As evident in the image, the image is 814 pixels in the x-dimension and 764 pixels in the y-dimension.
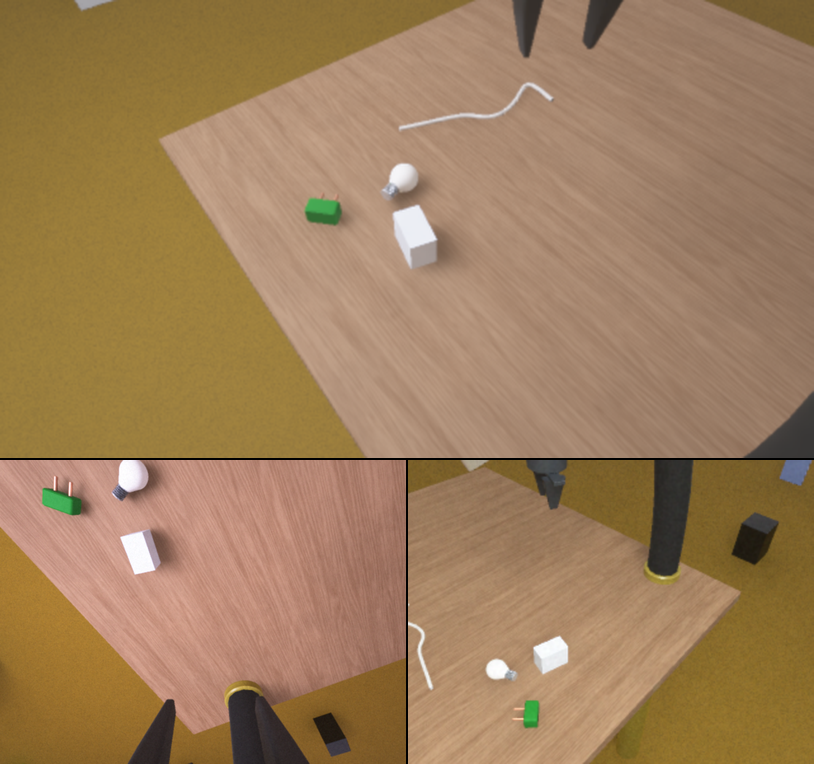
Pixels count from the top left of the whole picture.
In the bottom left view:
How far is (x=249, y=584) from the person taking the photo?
1.202 ft

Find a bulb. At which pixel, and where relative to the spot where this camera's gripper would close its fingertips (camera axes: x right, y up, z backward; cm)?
[130,478], offset (-9.7, 22.1, -15.6)

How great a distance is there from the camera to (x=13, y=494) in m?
0.316

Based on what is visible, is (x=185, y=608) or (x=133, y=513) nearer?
(x=133, y=513)

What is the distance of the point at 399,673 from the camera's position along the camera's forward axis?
5.001 feet

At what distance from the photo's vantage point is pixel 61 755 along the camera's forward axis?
2.057 metres

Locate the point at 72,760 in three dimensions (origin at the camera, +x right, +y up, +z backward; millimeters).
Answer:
(-1247, -1428, -2090)

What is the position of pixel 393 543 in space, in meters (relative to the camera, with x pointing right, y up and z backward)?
(0.316, 0.113, -0.327)

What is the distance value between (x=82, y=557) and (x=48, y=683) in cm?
170.4

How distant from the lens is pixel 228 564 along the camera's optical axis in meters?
0.352

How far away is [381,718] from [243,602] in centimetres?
227.3

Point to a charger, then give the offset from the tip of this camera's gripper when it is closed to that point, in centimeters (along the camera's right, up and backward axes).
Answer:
[61,499], offset (-19.6, 20.3, -17.9)

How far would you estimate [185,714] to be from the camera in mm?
525

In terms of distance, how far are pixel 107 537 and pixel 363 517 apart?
1.320 ft

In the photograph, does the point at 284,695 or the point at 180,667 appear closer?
the point at 180,667

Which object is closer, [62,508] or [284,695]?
[62,508]

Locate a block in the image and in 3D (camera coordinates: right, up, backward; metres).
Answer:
(141, 551), at (-0.086, 0.087, -0.305)

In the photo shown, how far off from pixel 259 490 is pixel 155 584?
22.2 cm

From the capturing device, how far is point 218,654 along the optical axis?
0.439 m

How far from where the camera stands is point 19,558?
1205 mm
